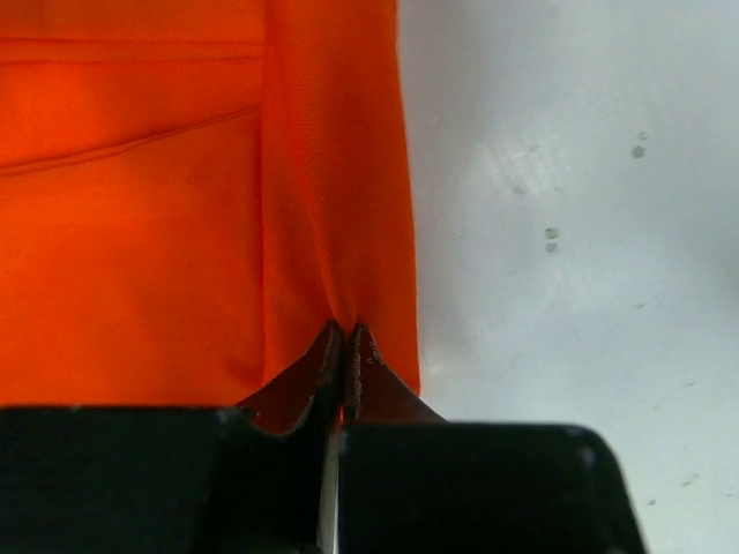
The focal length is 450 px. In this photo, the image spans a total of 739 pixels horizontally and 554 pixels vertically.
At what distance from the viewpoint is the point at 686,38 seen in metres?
0.145

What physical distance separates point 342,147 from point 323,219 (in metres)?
0.022

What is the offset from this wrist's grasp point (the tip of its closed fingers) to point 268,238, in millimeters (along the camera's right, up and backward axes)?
(-27, 31, 0)

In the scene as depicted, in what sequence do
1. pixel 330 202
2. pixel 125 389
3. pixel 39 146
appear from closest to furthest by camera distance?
1. pixel 330 202
2. pixel 39 146
3. pixel 125 389

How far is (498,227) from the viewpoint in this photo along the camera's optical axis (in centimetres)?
16.1

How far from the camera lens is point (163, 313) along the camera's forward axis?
16.9 cm

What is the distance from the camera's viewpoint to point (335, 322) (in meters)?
0.143

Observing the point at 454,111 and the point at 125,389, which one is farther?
the point at 125,389

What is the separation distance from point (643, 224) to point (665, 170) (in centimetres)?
1.9

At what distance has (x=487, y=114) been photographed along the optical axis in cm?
15.3

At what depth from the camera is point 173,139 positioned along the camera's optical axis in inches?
6.05

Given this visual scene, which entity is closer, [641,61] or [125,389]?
[641,61]

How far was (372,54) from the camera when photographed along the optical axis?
0.129 metres

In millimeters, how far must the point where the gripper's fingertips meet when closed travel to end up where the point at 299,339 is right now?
18

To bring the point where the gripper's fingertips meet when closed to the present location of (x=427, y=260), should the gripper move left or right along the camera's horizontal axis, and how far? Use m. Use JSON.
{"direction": "right", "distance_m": 0.028}

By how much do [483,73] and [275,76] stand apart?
68 mm

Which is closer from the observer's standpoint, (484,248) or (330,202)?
(330,202)

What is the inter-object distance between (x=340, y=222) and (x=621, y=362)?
4.72 inches

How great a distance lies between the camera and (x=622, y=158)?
6.05 inches

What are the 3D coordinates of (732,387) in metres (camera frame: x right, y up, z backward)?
(0.139, -0.041, -0.170)

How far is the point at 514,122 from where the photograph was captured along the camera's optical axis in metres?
0.153

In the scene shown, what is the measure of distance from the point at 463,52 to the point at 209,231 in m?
0.106

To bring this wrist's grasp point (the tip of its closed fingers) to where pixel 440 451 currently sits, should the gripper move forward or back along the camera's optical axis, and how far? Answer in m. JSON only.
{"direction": "back", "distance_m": 0.117}

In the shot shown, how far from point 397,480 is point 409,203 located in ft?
0.402

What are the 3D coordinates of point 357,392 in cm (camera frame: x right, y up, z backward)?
(-0.2, -2.2, -8.8)

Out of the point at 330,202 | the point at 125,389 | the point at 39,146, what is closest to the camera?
the point at 330,202

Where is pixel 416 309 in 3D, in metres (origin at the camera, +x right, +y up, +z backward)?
(0.017, -0.010, -0.157)
